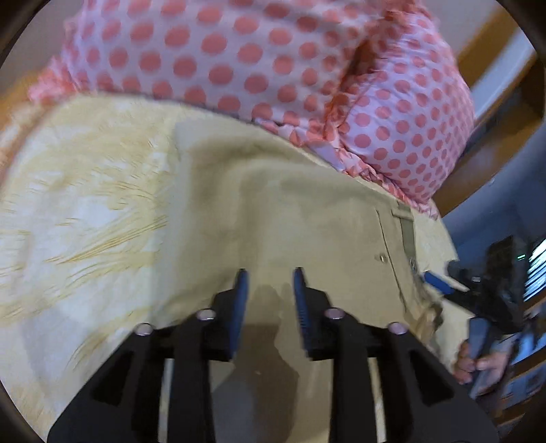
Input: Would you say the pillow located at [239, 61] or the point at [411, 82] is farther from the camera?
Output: the point at [411, 82]
